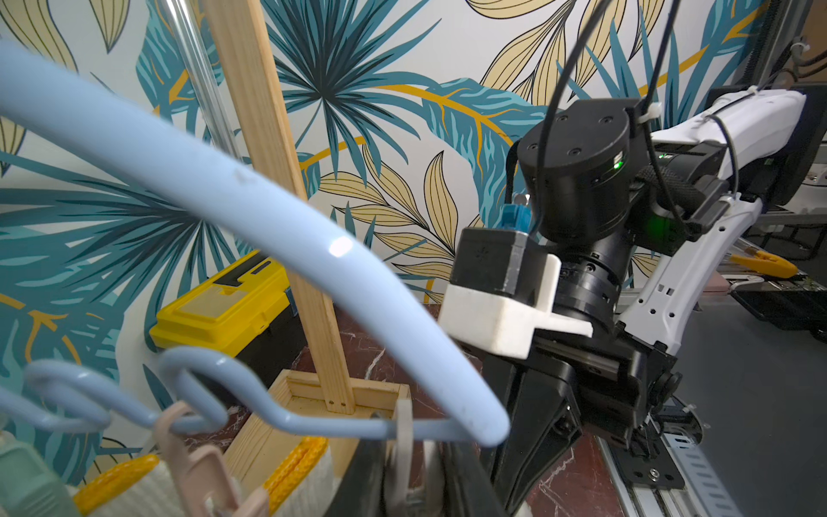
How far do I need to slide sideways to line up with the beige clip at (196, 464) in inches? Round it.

left 2

